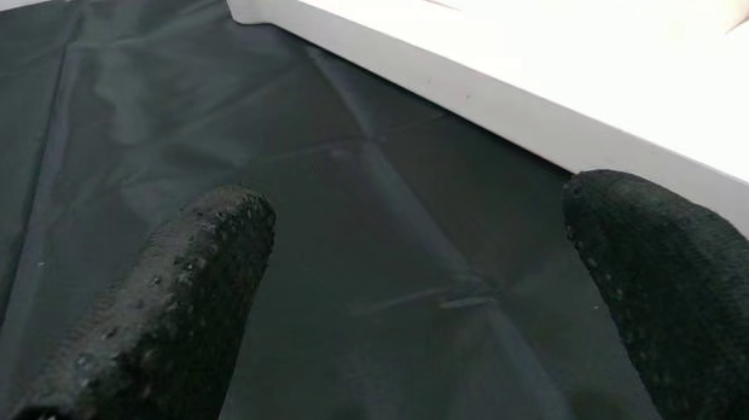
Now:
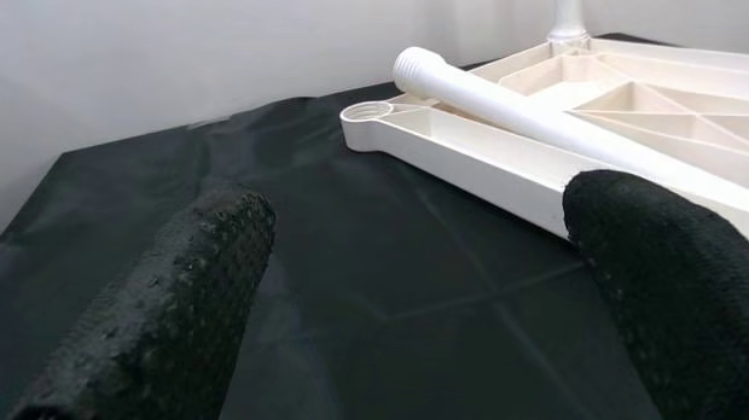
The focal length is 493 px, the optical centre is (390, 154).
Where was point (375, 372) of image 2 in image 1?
hidden
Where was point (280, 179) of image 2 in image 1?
[160, 48]
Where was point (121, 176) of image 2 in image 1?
out of view
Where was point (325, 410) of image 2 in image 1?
hidden
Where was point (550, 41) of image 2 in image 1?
out of view
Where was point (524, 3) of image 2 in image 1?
out of view
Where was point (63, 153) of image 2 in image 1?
out of view
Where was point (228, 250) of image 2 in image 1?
on the gripper
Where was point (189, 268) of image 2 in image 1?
on the gripper
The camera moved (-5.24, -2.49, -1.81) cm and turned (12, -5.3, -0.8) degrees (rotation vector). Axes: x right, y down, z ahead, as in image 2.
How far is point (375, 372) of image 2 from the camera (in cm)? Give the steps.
Same point in image 1: hidden, so can't triangulate
Estimated depth ≈ 25.5 cm
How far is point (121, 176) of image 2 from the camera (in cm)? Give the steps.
Same point in image 1: out of view, so can't triangulate
Estimated depth ≈ 50.4 cm
